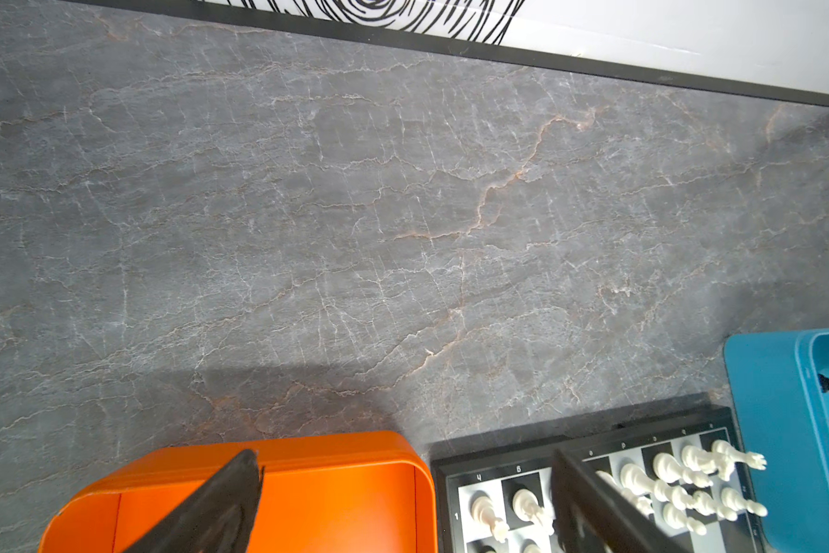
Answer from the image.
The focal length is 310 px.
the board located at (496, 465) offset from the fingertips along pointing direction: 3.4 inches
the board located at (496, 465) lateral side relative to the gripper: Right
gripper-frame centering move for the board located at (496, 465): Right by 2.6 inches / down by 4.8 inches
